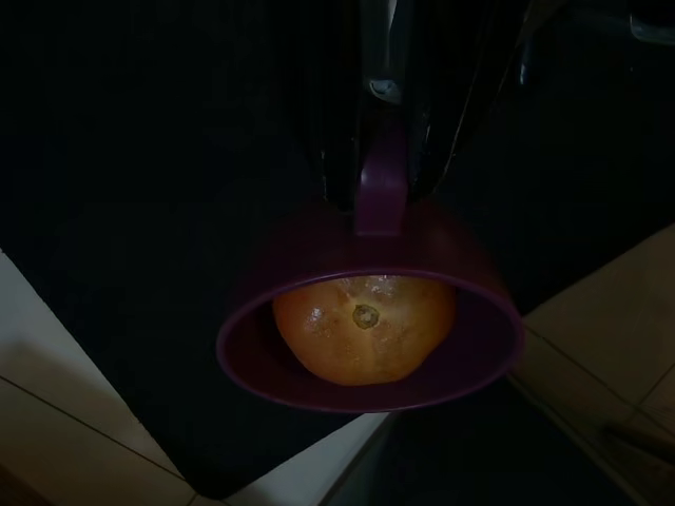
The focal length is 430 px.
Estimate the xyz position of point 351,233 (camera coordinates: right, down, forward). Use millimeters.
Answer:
(3, -3, 93)

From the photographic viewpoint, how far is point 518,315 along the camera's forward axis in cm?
11.9

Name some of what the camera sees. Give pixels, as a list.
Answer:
- purple cup (370, 326)

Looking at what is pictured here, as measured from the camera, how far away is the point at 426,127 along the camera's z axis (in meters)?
0.07

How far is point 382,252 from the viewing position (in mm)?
89

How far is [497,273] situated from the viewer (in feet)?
0.38

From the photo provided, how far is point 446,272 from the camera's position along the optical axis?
0.301ft

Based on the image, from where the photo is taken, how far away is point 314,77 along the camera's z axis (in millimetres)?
67

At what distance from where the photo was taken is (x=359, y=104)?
0.07 meters

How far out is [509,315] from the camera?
0.12 meters

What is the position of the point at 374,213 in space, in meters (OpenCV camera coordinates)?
(0.008, -0.007, 0.087)
